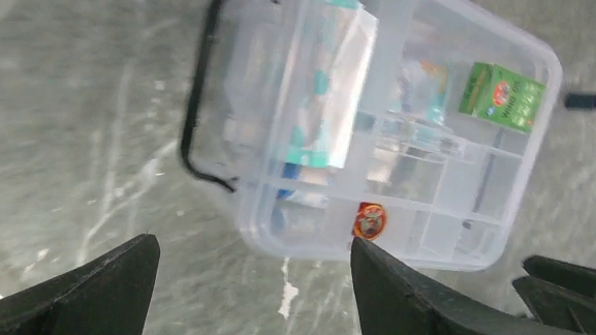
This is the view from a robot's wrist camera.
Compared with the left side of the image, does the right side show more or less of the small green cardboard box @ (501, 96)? more
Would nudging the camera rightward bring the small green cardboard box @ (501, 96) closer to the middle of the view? yes
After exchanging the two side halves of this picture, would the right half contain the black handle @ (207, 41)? yes
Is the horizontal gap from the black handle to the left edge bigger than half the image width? no
